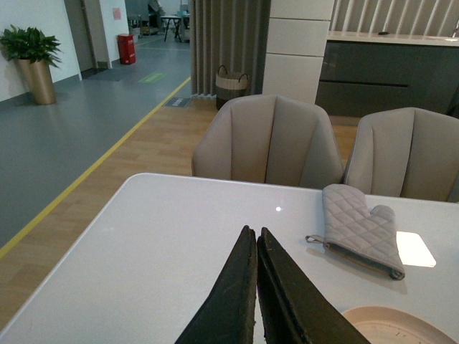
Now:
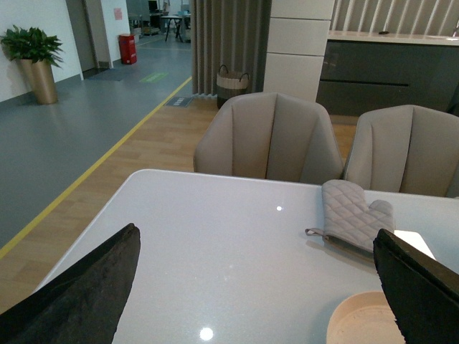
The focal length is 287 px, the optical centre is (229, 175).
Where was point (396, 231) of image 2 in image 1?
[398, 238]
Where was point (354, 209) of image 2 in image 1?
[355, 215]
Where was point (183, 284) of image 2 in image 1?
[181, 294]
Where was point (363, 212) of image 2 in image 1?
[365, 218]
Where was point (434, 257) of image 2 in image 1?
[437, 264]
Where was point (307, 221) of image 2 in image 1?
[307, 228]
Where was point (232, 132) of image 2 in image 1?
[231, 135]
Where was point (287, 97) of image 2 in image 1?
[286, 99]
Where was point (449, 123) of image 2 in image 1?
[451, 126]
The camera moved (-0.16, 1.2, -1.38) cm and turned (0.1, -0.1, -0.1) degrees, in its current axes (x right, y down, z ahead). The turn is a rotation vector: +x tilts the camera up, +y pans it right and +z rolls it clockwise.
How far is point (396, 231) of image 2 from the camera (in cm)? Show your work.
Same point in image 1: (398, 238)
Lens distortion: small
Without the rotation = (398, 238) rotated by (-0.1, 0.1, 0.1) degrees = (399, 239)
Disparity in y = 239 - 231 = 8 px, too small to triangulate
Depth by eye ≈ 62.1 cm
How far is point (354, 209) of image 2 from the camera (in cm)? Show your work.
Same point in image 1: (355, 215)
Lens distortion: small
Without the rotation = (355, 215) rotated by (-0.1, 0.1, 0.1) degrees = (356, 216)
Disparity in y = 216 - 209 = 7 px, too small to triangulate
Depth by eye ≈ 63.9 cm
